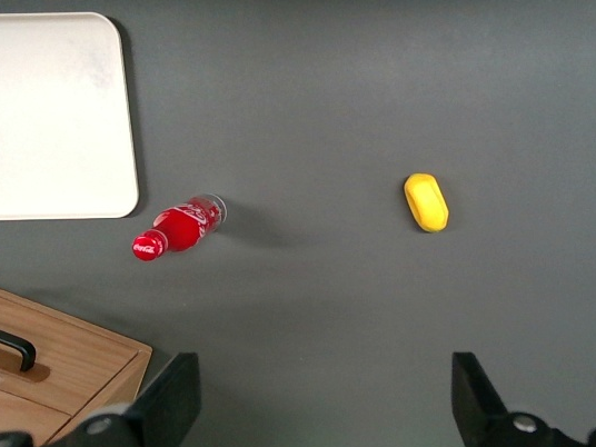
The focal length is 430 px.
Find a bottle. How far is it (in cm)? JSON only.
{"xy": [178, 228], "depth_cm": 46.6}
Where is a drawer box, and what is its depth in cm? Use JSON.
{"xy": [65, 364], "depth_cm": 53.7}
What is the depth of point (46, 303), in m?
0.623
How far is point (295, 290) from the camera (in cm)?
61.9
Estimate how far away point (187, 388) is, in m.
0.130
